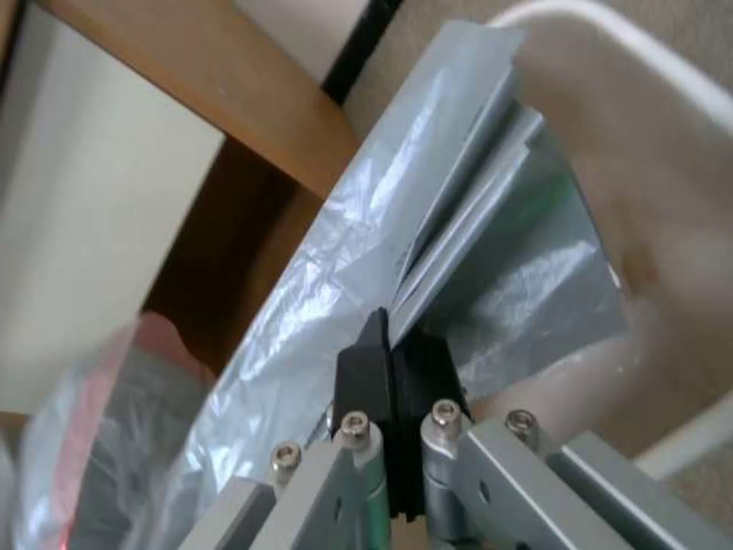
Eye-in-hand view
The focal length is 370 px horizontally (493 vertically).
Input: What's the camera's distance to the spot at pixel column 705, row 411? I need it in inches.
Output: About 12.3in.
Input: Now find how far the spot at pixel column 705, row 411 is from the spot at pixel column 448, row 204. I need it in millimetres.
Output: About 337mm, straight-line.
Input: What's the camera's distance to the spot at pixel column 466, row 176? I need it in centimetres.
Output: It's 12.0cm away.
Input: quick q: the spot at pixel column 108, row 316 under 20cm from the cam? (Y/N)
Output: N
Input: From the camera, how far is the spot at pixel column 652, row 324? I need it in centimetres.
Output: It's roughly 34.9cm from the lens.
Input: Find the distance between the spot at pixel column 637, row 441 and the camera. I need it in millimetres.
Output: That's 343mm.
